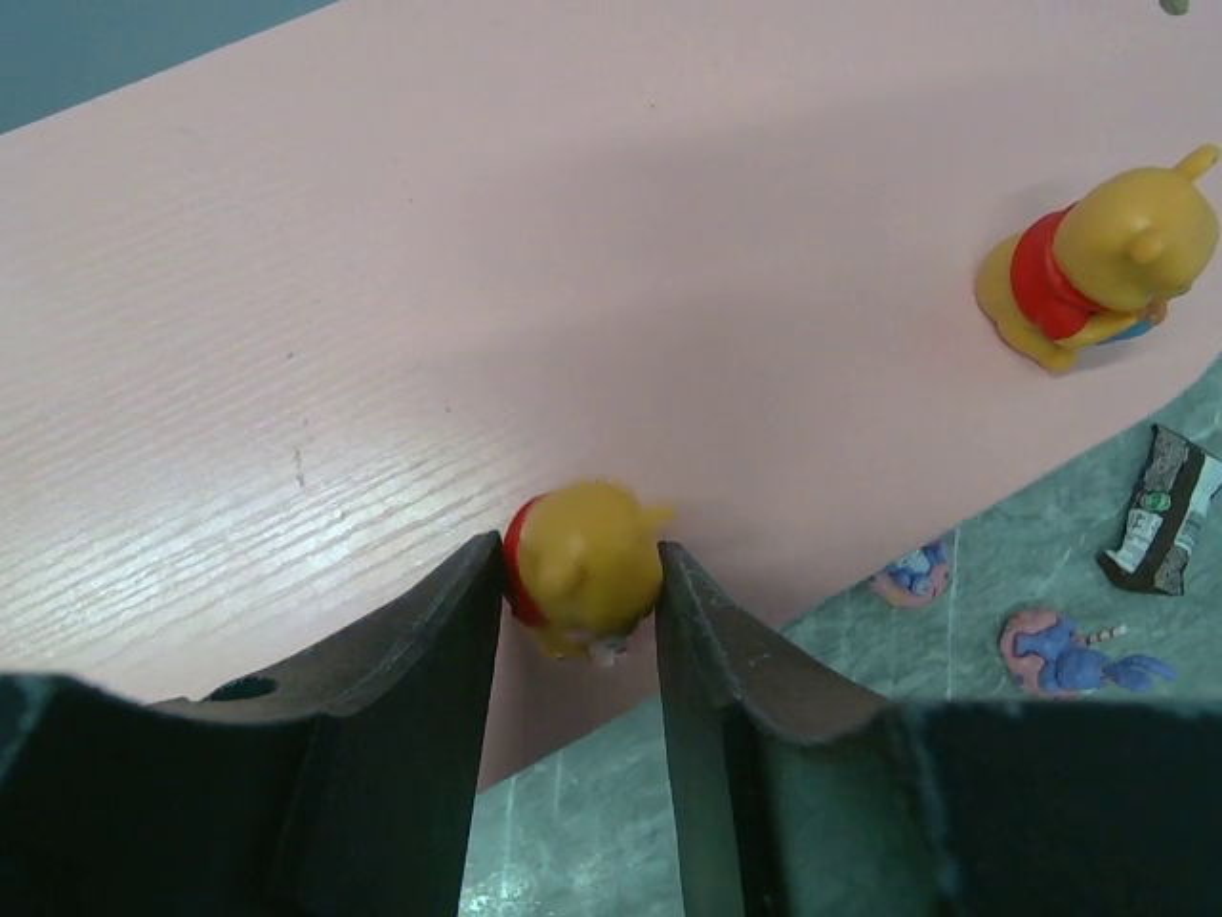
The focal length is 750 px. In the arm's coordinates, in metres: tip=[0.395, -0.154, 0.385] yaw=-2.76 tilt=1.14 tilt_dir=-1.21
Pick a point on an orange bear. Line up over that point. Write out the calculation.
Orange bear: at (577, 575)
Spot straight below the gripper: (578, 552)
Gap right in the image ≈ -0.001 m
Gap up in the image ≈ -0.007 m
Image right, in the arm's axes = (cos(yaw), sin(yaw)) = (cos(-2.76), sin(-2.76)) = (-0.928, -0.372)
Image up, in the arm's axes = (-sin(yaw), cos(yaw)) = (0.372, -0.928)
Move = gap right · image right + gap up · image up = -0.001 · (-0.928, -0.372) + (-0.007) · (0.372, -0.928) = (-0.002, 0.007) m
Goal = tip + move = (0.395, -0.154) + (-0.002, 0.007) = (0.393, -0.147) m
Length of the move = √((-0.002)² + 0.007²) = 0.007 m
Lined up already (within 0.02 m)? 0.007 < 0.02, so yes
